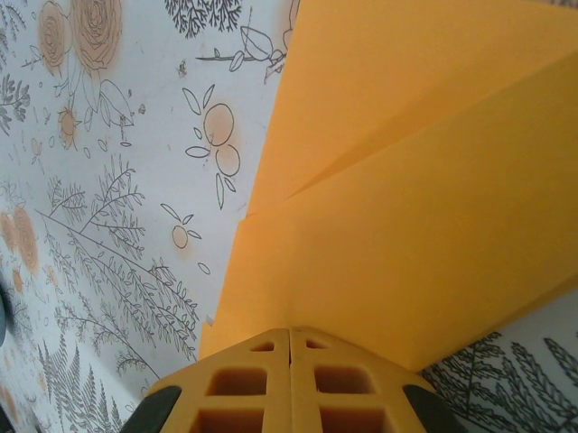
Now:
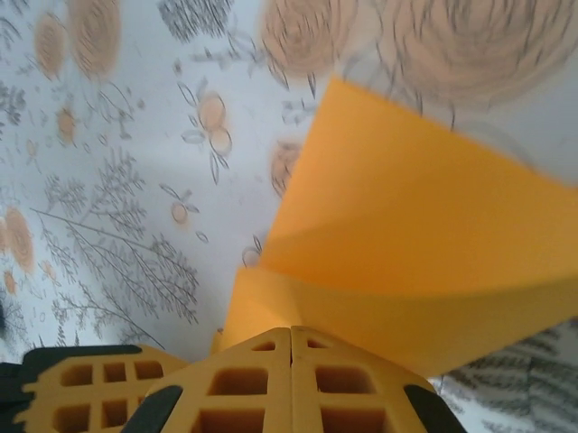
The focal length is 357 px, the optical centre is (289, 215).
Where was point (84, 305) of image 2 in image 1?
[84, 318]
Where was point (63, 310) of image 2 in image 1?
[65, 319]
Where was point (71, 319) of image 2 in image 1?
[72, 330]
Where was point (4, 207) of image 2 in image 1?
[12, 205]
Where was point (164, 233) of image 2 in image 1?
[164, 257]
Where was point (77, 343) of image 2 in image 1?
[77, 354]
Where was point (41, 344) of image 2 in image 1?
[45, 347]
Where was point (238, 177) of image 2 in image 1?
[247, 204]
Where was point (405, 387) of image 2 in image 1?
on the gripper
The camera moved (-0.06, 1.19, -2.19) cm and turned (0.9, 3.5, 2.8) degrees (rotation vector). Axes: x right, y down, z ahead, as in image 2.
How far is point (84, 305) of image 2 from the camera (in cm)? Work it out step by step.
Same point in image 1: (84, 318)
Lens distortion: small
With the camera's turn undone = (84, 318) rotated by (-0.9, -3.5, -2.8) degrees = (59, 339)
Disparity in y = 339 - 305 = 34 px
Pixels from centre = 339 - 215 = 124 px
Depth = (focal length * move down - pixels from centre * move ahead) / disparity = (357 * 1.19 - 124 * (-2.19)) / 34 = (424.83 - (-271.56)) / 34 = 696.39 / 34 = 20.5 cm
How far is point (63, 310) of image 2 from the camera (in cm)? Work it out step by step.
Same point in image 1: (65, 319)
Lens distortion: small
With the camera's turn undone = (65, 319) rotated by (-0.9, -3.5, -2.8) degrees = (38, 341)
Disparity in y = 341 - 310 = 31 px
Pixels from centre = 341 - 215 = 126 px
Depth = (focal length * move down - pixels from centre * move ahead) / disparity = (357 * 1.19 - 126 * (-2.19)) / 31 = (424.83 - (-275.94)) / 31 = 700.77 / 31 = 22.6 cm
